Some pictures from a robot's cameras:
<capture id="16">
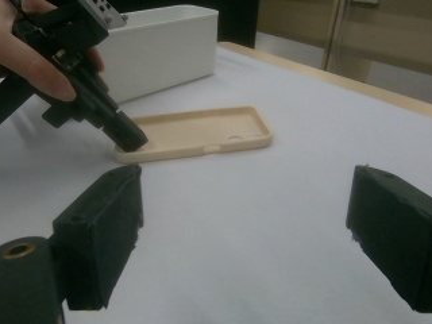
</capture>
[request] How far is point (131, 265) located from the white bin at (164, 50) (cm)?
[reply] Roughly 30.7 cm in a straight line.
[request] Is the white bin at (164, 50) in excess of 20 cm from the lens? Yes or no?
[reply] yes
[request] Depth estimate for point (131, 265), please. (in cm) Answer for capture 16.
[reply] Approximately 20.6 cm.
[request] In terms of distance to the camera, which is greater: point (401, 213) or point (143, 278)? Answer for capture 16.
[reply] I'd go with point (143, 278).
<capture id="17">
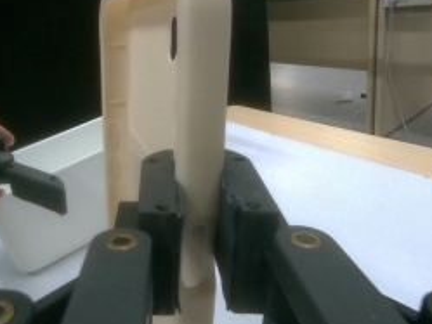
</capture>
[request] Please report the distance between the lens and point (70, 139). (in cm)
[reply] Estimated at 42.7 cm.
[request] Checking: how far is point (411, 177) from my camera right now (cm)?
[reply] 41.5 cm, roughly.
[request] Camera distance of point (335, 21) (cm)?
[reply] Maybe 173.1 cm.
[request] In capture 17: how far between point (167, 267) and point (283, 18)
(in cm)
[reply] Close to 199.5 cm.
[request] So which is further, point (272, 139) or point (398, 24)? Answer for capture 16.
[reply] Point (398, 24) is farther.
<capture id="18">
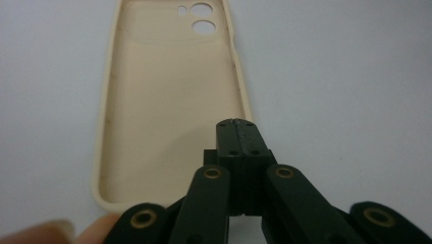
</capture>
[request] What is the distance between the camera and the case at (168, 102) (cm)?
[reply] Approximately 13.6 cm.
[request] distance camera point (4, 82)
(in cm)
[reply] Approximately 13.7 cm.
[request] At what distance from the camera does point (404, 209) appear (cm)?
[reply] I'd estimate 11.2 cm.
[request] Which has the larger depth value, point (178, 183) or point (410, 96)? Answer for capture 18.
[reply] Point (410, 96), it's more distant.
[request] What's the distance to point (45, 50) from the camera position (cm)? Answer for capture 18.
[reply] About 15.1 cm.
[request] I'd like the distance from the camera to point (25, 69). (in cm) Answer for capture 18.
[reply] The camera is 14.2 cm from point (25, 69).
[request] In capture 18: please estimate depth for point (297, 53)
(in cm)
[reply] 15.9 cm from the camera.
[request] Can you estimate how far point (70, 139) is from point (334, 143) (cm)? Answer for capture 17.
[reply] Straight line: 34.7 cm.
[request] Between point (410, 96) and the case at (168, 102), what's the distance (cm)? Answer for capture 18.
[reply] Around 16.0 cm, point to point.
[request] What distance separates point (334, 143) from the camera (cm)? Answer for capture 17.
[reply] About 53.8 cm from the camera.
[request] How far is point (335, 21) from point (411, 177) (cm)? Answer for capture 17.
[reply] About 149.4 cm apart.
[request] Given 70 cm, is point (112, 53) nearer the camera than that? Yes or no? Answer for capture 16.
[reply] yes
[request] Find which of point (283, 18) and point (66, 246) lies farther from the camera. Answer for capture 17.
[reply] I'd go with point (283, 18).
